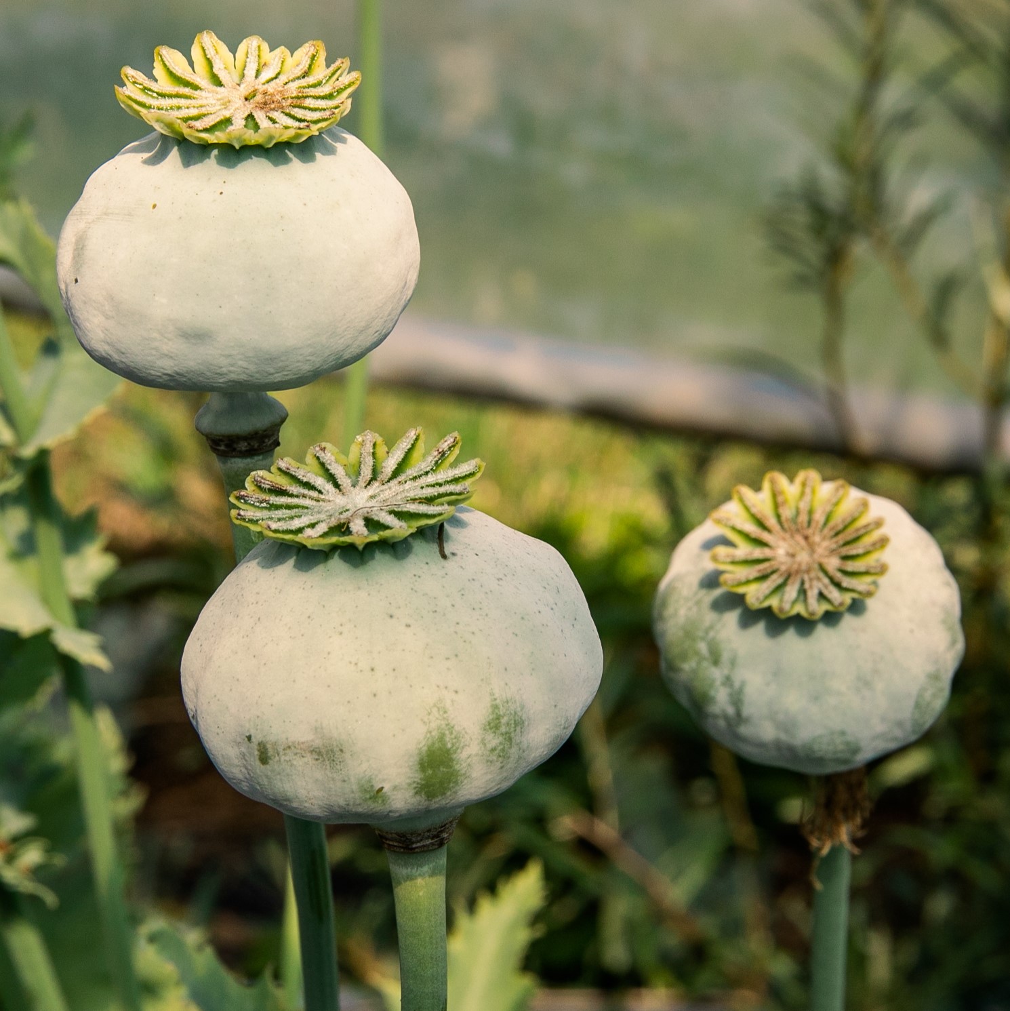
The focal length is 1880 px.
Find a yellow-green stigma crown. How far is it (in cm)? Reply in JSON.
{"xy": [357, 491], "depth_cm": 23.6}
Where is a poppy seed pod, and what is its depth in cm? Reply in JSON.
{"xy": [386, 642], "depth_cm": 22.7}
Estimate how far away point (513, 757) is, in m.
0.234
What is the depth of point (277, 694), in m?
0.228
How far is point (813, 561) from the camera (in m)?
0.272
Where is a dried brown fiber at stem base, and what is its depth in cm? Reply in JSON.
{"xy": [838, 811], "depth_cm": 29.1}
